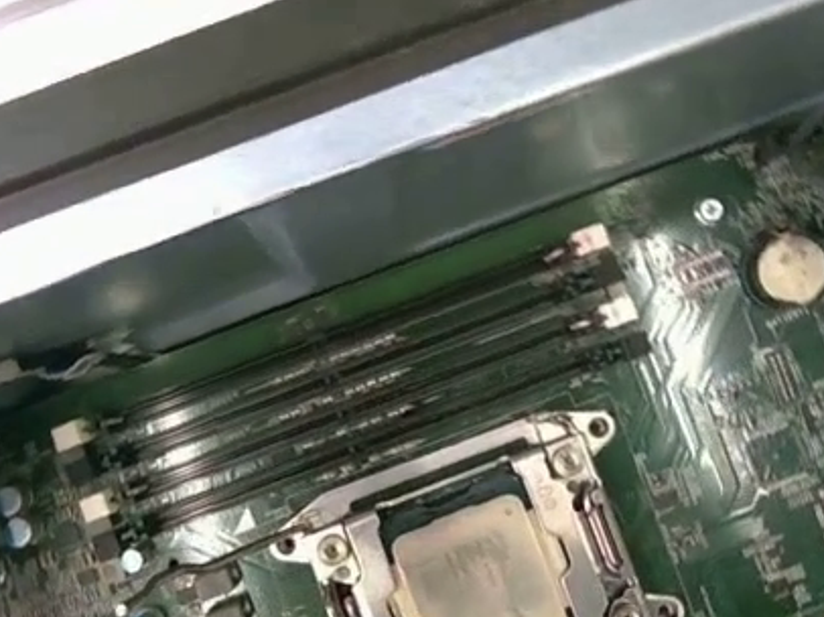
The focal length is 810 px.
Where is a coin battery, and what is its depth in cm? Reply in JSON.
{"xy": [788, 264], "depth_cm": 22.3}
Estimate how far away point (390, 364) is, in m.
0.227
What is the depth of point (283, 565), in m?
0.226
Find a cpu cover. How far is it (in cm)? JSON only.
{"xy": [335, 597], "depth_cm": 22.4}
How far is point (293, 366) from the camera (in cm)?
22.7
